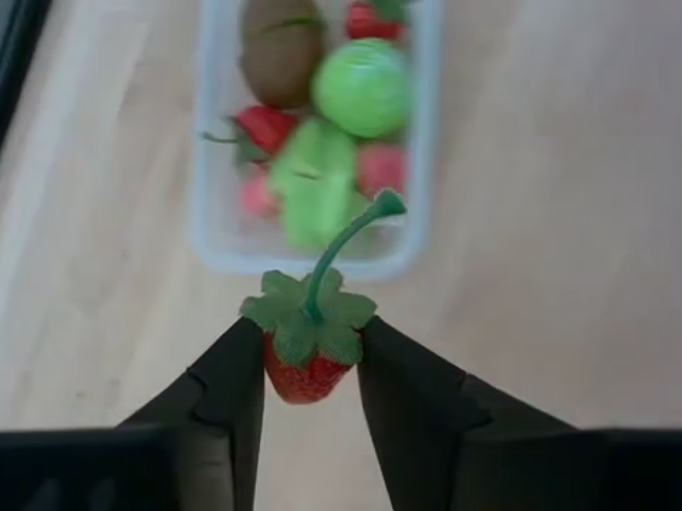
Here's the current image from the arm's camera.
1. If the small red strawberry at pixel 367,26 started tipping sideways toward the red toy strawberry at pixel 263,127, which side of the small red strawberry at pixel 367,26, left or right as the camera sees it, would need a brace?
Left
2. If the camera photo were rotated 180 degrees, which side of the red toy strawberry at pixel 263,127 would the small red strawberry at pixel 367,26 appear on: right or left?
Left
